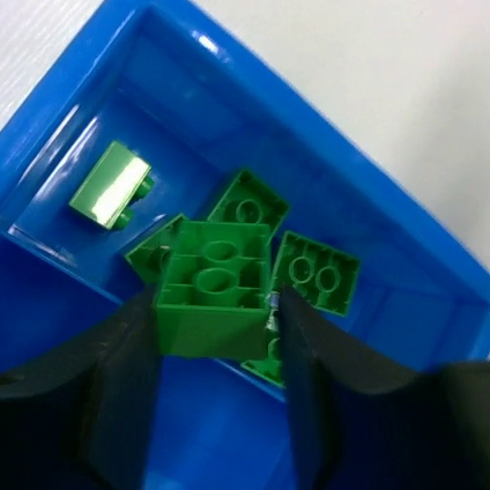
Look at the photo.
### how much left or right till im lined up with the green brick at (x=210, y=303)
left 0.002 m

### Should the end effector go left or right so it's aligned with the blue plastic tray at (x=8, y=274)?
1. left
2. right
1.

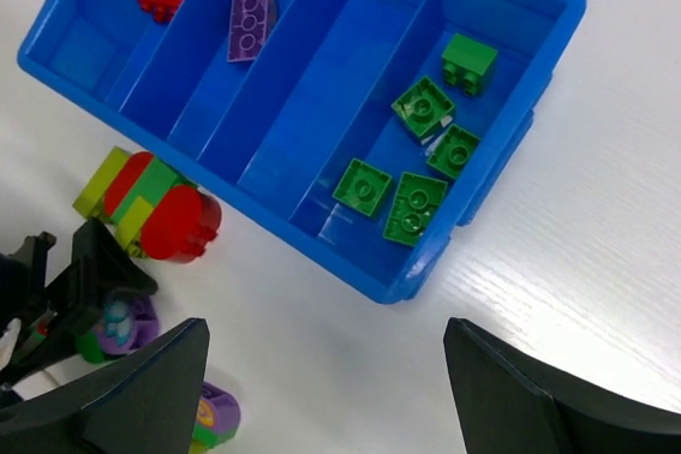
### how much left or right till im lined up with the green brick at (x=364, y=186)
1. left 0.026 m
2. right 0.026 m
2.

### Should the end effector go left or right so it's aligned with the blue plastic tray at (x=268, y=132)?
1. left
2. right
1.

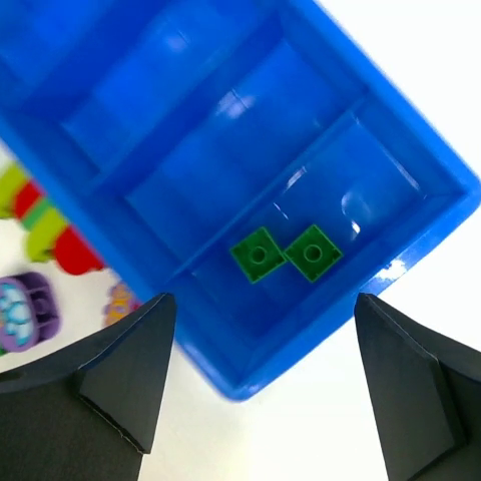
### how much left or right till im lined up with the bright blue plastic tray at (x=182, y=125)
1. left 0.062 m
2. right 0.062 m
1.

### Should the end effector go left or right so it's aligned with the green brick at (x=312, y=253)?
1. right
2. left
1.

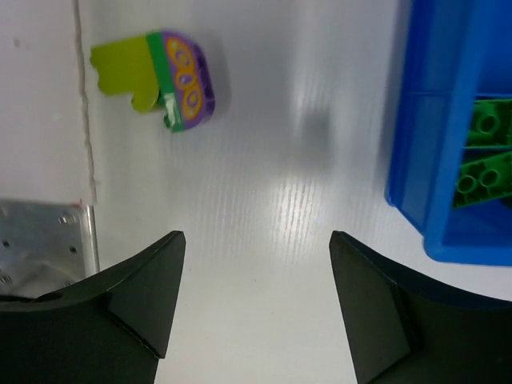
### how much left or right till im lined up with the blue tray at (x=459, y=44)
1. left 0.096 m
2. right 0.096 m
2.

